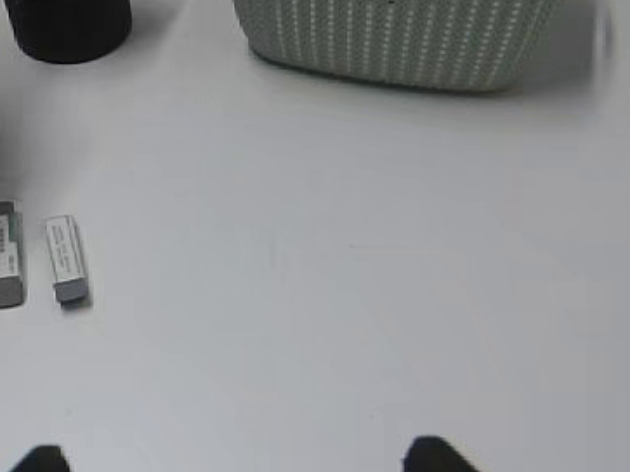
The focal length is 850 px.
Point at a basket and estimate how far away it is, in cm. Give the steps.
Location: (389, 16)
Edge pixels: (240, 19), (549, 19)
Span in pixels = 549 - 240 = 309 px
Physical span ≈ 17.1 cm
Distance = focal length · physical span / span in pixels = 850 · 17.1 / 309 = 47.0 cm
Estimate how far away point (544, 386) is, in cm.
38.6
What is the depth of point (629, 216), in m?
0.44
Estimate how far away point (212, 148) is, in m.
0.48
